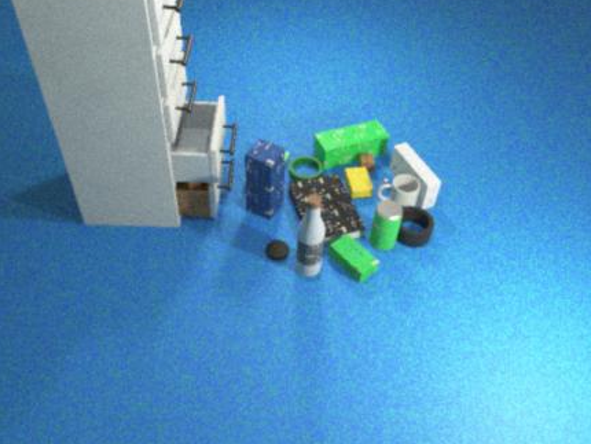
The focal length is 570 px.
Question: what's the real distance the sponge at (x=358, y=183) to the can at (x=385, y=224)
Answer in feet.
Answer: 0.7

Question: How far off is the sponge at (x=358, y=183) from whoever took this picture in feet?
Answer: 5.0

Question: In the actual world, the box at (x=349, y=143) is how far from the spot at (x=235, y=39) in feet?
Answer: 2.5

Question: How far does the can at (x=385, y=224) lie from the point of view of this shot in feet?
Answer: 4.4

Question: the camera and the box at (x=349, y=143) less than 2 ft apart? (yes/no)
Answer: no

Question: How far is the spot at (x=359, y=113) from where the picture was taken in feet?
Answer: 5.9

